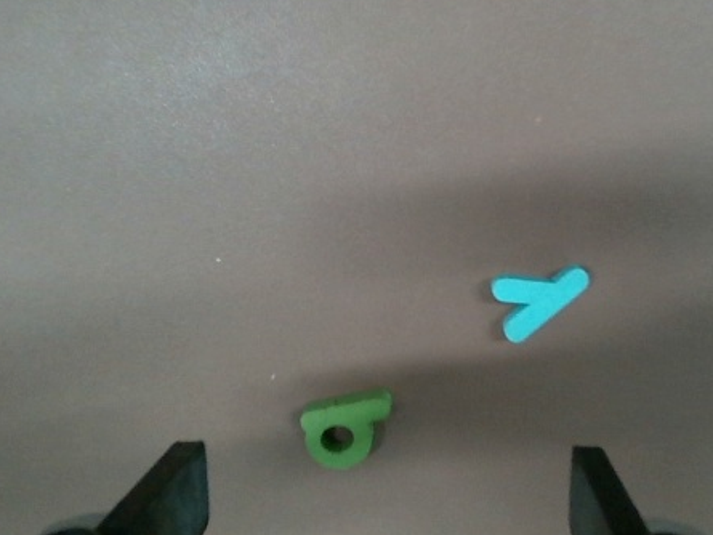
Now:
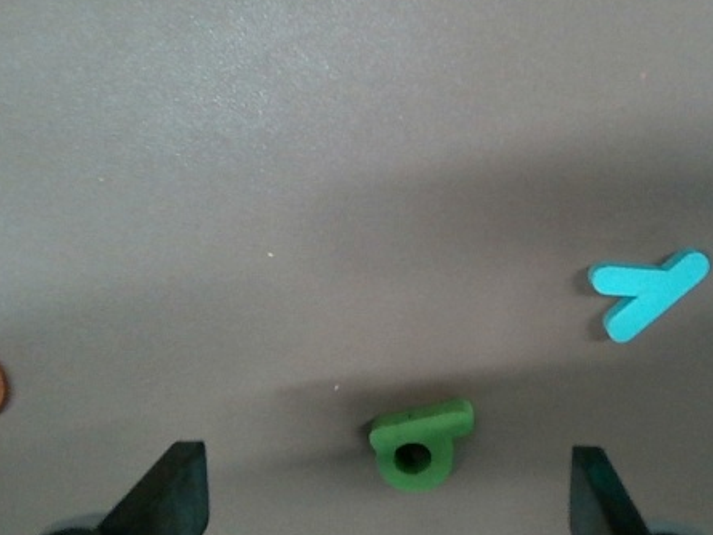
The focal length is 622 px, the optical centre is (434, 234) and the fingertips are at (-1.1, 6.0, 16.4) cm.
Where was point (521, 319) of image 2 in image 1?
[433, 321]
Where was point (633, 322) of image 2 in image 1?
[526, 326]
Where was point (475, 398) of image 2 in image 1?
[391, 387]
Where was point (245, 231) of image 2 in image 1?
[197, 239]
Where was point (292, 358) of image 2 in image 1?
[234, 350]
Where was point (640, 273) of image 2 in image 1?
[532, 284]
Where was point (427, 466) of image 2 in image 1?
[349, 446]
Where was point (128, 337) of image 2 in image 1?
[88, 329]
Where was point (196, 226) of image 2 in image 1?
[153, 233]
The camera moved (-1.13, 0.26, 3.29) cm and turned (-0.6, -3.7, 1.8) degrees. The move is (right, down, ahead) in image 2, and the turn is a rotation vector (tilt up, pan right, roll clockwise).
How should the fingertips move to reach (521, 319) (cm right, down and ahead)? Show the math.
Match in image 1: (433, 321)
Lens distortion: small
With the camera's turn undone = (433, 321) rotated by (0.6, 3.7, -1.8) degrees = (476, 314)
Disparity in x = 476 - 521 = -45 px
Pixels from centre = 476 - 434 = 42 px
Depth = (focal length · move right - pixels from centre · move ahead) / disparity = (622 · (-1.13) - 42 · 3.29) / (-45) = (-702.86 - 138.18) / (-45) = -841.04 / (-45) = 18.7 cm
Right of the camera = (x - centre x) · depth / focal length = (521 - 434) · 18.7 / 622 = 2.6 cm
Down from the camera = (y - centre y) · depth / focal length = (319 - 234) · 18.7 / 622 = 2.6 cm
Offset = (right, down, depth) - fingertips = (2.6, 2.6, 18.7) - (-1.1, 6.0, 16.4) = (3.7, -3.4, 2.3) cm
Between the fingers? no
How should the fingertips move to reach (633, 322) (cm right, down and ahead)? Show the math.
Match in image 1: (526, 326)
Lens distortion: small
With the camera's turn undone = (526, 326) rotated by (0.6, 3.7, -1.8) degrees = (570, 317)
Disparity in x = 570 - 633 = -63 px
Pixels from centre = 570 - 434 = 136 px
Depth = (focal length · move right - pixels from centre · move ahead) / disparity = (622 · (-1.13) - 136 · 3.29) / (-63) = (-702.86 - 447.44) / (-63) = -1150.3 / (-63) = 18.3 cm
Right of the camera = (x - centre x) · depth / focal length = (633 - 434) · 18.3 / 622 = 5.9 cm
Down from the camera = (y - centre y) · depth / focal length = (322 - 234) · 18.3 / 622 = 2.6 cm
Offset = (right, down, depth) - fingertips = (5.9, 2.6, 18.3) - (-1.1, 6.0, 16.4) = (7.0, -3.4, 1.9) cm
Between the fingers? no
